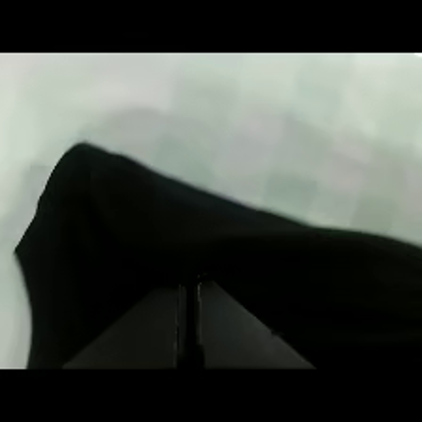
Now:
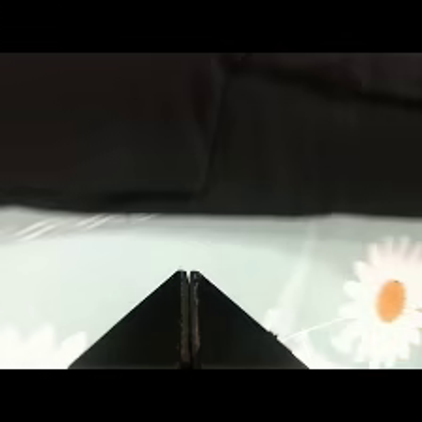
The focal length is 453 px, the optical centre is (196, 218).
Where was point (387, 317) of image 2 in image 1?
out of view
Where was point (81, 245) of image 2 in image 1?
out of view
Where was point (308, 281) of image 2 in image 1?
out of view
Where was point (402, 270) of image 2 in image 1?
out of view
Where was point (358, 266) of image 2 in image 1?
out of view
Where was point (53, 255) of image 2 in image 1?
out of view
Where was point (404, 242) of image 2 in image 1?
out of view
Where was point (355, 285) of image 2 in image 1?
out of view
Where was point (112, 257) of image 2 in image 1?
out of view
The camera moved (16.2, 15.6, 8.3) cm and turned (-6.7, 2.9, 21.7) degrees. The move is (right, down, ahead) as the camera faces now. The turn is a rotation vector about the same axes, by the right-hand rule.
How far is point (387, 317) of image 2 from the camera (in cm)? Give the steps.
In image 1: out of view, so can't triangulate
Depth ≈ 40.6 cm
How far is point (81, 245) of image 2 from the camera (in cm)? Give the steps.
In image 1: out of view, so can't triangulate
Depth ≈ 27.3 cm
